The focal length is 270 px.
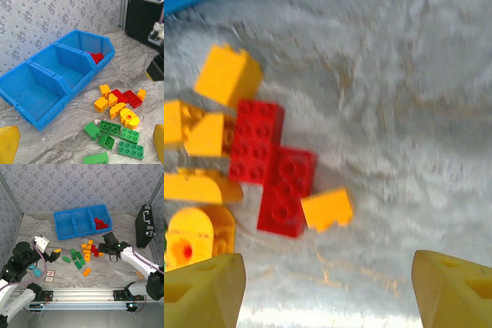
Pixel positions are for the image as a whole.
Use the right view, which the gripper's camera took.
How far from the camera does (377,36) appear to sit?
0.209 m

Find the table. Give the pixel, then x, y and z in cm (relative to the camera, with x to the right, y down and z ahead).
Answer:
[434, 102], at (7.9, -4.5, 19.8)

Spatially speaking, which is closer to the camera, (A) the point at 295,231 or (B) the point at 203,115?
(A) the point at 295,231

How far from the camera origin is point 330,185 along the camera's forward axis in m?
0.209

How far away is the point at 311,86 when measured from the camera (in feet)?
0.710

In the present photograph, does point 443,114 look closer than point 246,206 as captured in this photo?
Yes

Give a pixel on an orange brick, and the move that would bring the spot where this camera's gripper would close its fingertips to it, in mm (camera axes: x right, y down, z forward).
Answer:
(326, 208), offset (-1, -6, 85)

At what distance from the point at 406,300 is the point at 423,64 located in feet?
0.574

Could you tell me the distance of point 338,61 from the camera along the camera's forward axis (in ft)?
0.701

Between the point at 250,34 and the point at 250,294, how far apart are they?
21.9 cm

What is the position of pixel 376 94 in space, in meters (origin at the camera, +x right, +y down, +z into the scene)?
(0.037, -0.054, 0.206)

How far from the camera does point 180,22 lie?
24.4 centimetres

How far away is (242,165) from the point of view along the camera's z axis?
202 millimetres

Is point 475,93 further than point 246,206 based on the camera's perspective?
No

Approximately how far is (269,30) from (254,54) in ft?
0.078

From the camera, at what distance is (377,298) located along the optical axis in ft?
0.644

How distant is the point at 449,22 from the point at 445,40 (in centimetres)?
1.5

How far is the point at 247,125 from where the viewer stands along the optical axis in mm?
203

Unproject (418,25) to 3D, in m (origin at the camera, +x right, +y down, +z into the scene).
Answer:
(0.069, -0.107, 0.203)
